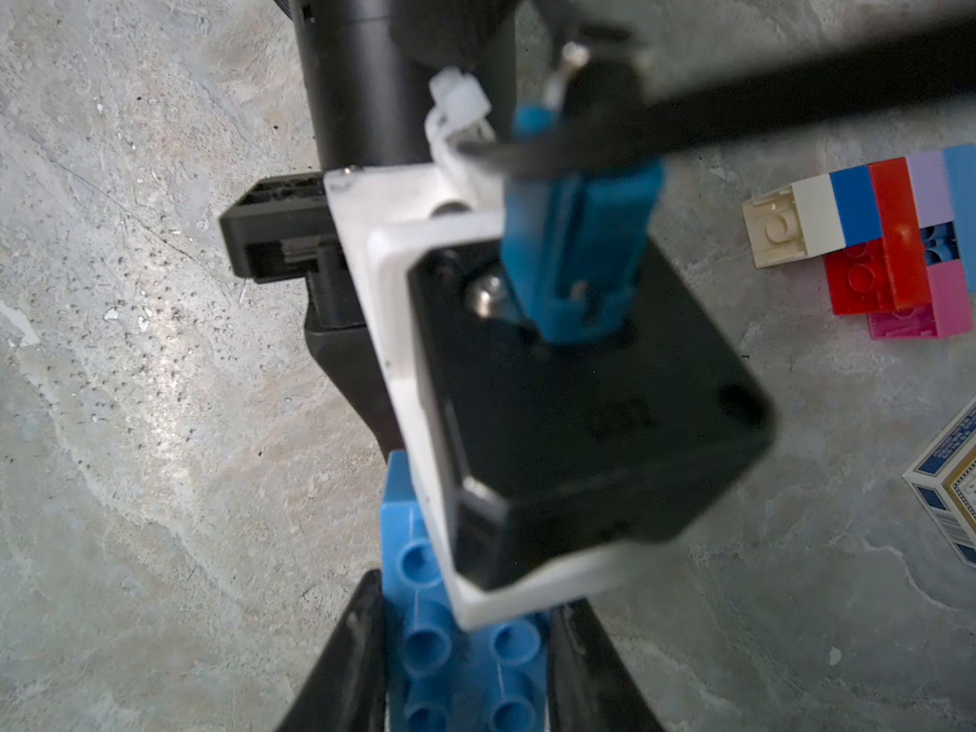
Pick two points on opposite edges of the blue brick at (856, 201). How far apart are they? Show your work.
Real span: about 3.1 cm
Edges: (849, 169), (865, 242)
Apparent span = sqrt((865 - 849)^2 + (242 - 169)^2) = 75 px
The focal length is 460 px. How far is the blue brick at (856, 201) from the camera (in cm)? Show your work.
Distance = focal length * real span / apparent span = 460 * 3.1 / 75 = 19.0 cm
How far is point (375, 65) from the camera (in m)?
0.108
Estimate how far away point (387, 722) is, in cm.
8.7
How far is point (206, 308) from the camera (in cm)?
19.6
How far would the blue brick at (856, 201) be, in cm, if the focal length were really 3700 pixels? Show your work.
Distance = focal length * real span / apparent span = 3700 * 3.1 / 75 = 152.9 cm
